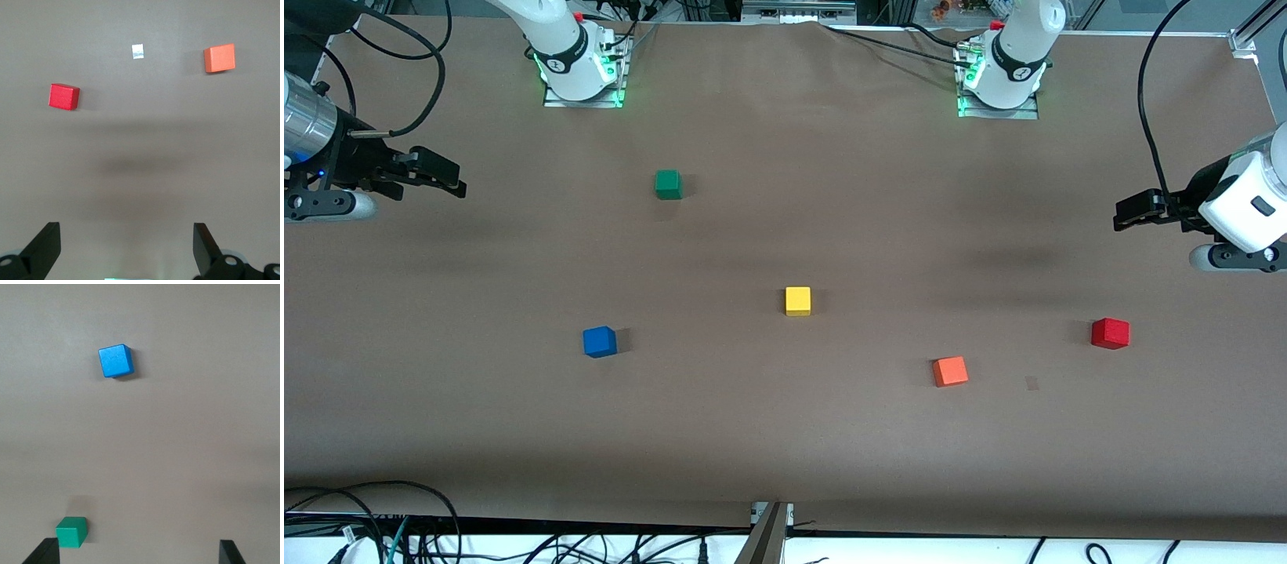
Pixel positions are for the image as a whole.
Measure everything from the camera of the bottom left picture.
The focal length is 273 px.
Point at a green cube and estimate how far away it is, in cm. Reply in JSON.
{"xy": [71, 532], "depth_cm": 57.5}
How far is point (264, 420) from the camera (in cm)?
53.4
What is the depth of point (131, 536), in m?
0.620
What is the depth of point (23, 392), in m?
0.559
